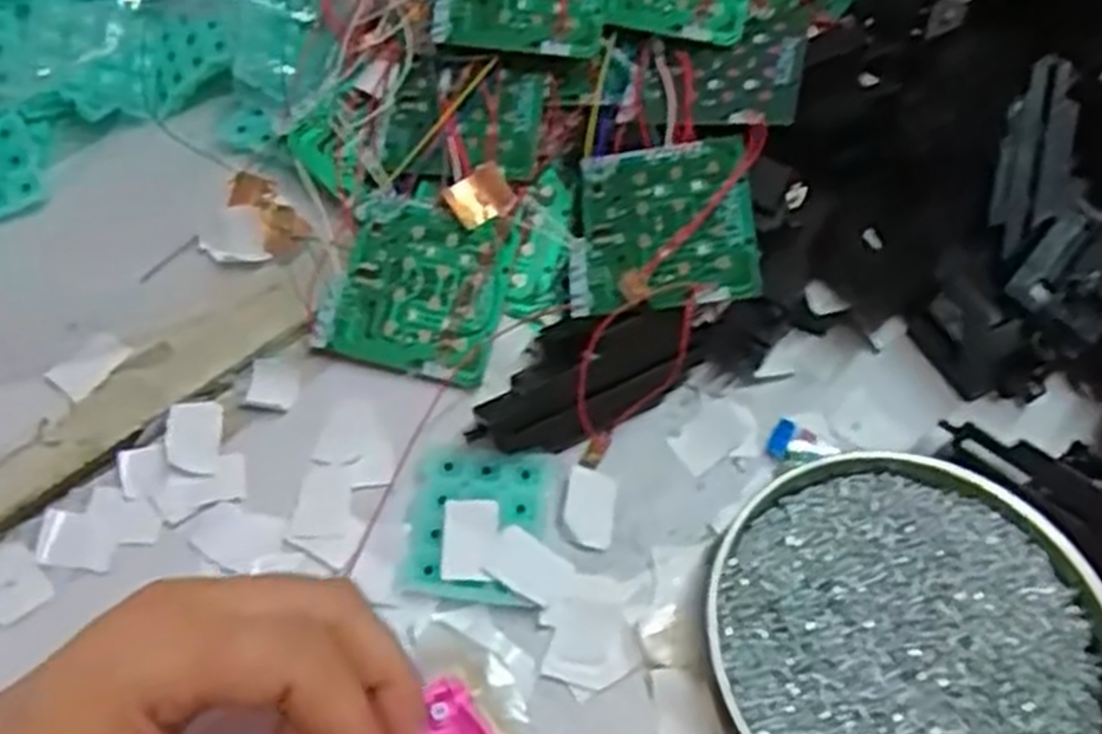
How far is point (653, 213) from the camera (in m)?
0.402
